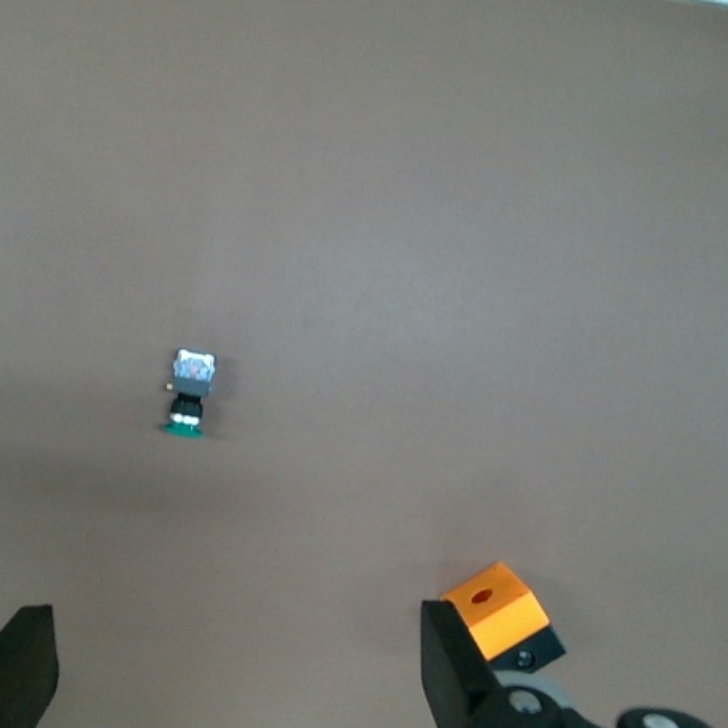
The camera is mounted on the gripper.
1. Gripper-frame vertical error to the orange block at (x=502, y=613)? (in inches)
Down: 6.8 inches.
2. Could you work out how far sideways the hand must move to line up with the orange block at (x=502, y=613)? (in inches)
Right: 8.0 inches.
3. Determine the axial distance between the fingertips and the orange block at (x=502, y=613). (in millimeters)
342 millimeters.
